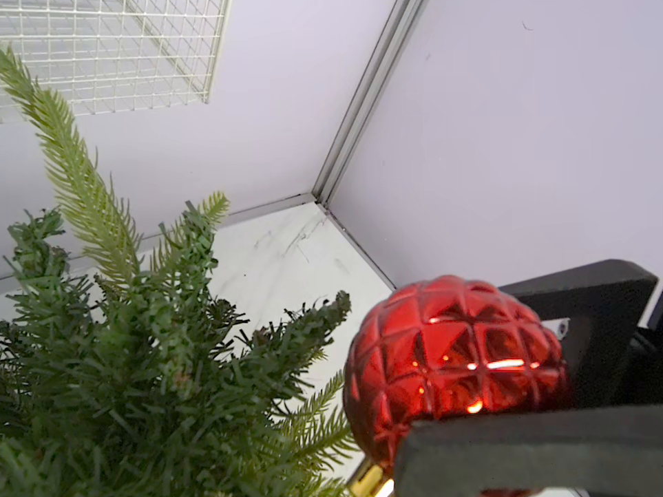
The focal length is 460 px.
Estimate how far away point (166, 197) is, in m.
0.65
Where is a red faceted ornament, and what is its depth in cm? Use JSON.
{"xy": [454, 351], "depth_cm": 10.7}
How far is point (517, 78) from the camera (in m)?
0.61
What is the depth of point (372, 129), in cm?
79.9
